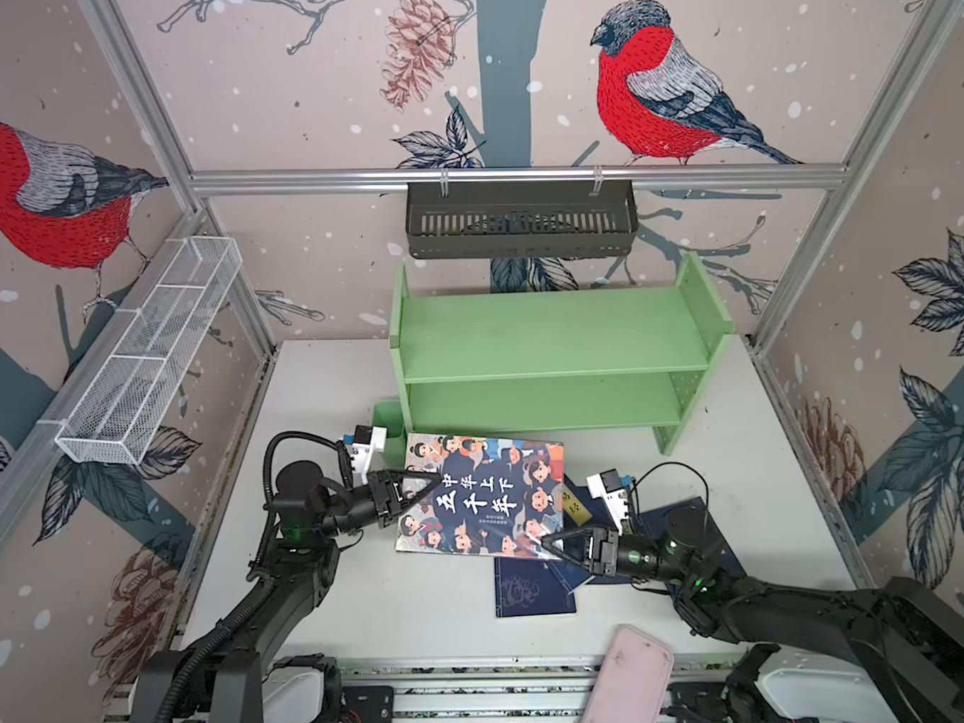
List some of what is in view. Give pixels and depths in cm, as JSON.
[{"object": "white wire mesh basket", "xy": [120, 411], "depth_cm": 71.5}, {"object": "pink plastic tray", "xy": [622, 719], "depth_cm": 71.7}, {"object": "aluminium base rail", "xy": [459, 722], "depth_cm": 74.6}, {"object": "black hanging basket", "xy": [446, 220], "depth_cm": 95.0}, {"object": "green wooden shelf", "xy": [562, 360], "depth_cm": 81.7}]
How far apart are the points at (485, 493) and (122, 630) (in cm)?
59.6
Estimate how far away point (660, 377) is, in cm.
99.3
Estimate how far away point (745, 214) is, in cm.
102.4
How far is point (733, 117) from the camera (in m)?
0.890
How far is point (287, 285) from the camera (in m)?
1.144
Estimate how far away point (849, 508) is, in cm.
98.1
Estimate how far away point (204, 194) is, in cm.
95.9
